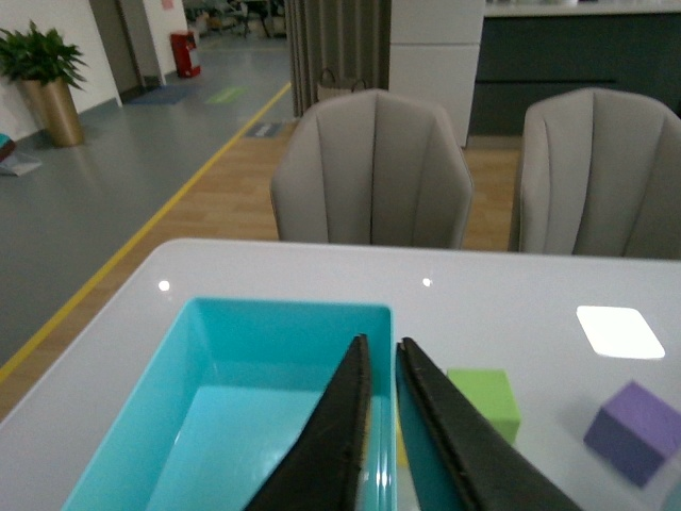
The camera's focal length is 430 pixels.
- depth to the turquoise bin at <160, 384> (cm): 42
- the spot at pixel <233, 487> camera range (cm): 41
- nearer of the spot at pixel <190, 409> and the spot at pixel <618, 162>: spot at pixel <190, 409>
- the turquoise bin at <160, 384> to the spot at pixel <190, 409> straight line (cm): 8
